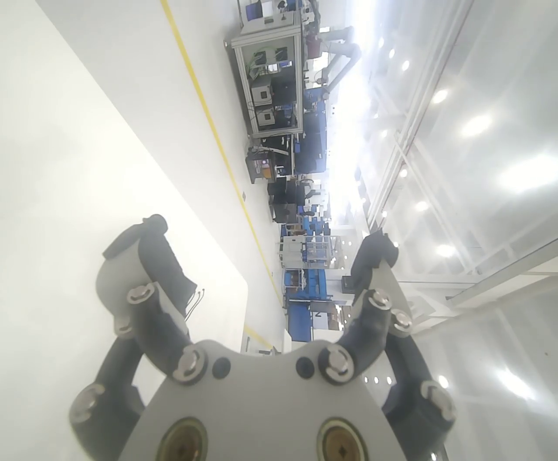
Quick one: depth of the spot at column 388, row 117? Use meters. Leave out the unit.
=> 5.31
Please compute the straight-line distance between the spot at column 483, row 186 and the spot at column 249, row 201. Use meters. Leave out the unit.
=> 4.39
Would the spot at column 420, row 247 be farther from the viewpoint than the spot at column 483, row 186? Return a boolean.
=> True
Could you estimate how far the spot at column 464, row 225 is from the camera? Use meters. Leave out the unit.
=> 4.12
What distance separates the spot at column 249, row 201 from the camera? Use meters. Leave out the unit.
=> 3.26
